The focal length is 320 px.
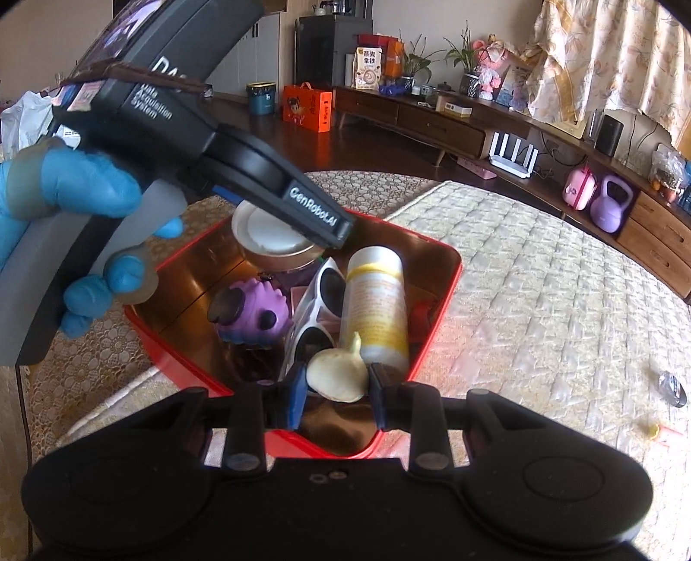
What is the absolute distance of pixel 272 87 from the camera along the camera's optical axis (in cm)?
231.7

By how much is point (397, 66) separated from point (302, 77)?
0.779 metres

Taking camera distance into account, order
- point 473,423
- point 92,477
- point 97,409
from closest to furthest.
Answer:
point 92,477 < point 473,423 < point 97,409

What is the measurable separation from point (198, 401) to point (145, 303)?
0.534 ft

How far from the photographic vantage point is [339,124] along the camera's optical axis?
2122 millimetres

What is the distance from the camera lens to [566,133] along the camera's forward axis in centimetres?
120.8

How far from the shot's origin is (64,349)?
0.216 m

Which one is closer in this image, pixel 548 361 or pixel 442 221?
pixel 548 361

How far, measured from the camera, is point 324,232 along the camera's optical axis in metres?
0.150

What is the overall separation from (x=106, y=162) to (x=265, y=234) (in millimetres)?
150

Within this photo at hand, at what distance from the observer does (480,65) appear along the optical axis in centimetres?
136.4

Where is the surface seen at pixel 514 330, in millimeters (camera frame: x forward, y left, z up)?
(262, -160, -33)

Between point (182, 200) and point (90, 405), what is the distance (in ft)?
0.599

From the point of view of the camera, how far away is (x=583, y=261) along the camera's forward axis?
0.355m

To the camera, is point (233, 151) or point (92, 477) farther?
point (233, 151)

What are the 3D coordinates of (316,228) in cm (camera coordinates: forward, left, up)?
(14.6, 1.0, 3.0)

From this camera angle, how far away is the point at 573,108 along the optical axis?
108.8cm

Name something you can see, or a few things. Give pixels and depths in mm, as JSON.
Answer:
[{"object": "purple toy", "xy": [253, 315], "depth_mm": 191}, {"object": "cream garlic bulb", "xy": [339, 376], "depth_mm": 131}, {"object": "yellow label", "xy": [374, 302], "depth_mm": 206}]
